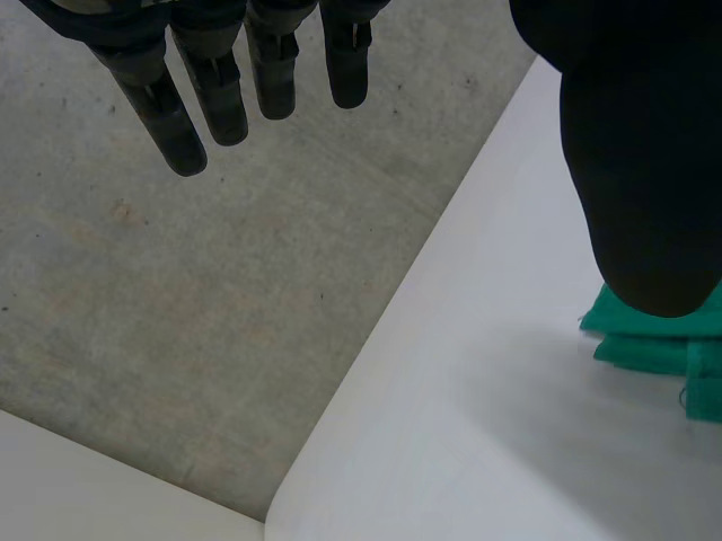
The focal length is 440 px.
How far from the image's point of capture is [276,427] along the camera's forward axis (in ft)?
2.298

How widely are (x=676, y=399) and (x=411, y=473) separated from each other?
0.238 meters

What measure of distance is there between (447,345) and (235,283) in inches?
13.74

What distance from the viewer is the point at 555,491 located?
0.260 meters

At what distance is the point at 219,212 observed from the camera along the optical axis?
0.652 meters

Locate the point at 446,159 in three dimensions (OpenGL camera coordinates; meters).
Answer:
(0.137, 0.188, -0.722)

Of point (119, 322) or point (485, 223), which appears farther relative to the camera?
point (119, 322)

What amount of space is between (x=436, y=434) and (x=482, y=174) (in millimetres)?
408

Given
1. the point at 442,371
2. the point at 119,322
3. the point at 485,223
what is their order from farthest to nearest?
the point at 119,322
the point at 485,223
the point at 442,371

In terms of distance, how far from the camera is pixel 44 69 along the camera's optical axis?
586mm

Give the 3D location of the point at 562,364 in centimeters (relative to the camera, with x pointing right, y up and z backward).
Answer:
(14.1, -6.4, -31.0)

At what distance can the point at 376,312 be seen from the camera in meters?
0.719

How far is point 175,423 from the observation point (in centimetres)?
66.5

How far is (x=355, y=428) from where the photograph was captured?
1.846 ft

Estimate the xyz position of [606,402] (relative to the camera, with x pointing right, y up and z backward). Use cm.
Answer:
(14.6, -7.7, -26.3)

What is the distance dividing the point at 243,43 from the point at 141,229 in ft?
1.003

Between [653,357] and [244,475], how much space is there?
63.0 centimetres

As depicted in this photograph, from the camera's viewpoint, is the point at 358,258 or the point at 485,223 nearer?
the point at 485,223

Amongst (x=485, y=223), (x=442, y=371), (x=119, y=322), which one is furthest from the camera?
(x=119, y=322)

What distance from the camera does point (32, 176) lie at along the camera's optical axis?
0.594m

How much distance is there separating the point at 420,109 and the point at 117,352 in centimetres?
58.8

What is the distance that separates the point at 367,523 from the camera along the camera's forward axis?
0.421 metres

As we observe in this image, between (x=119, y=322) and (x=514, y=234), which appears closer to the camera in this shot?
(x=514, y=234)
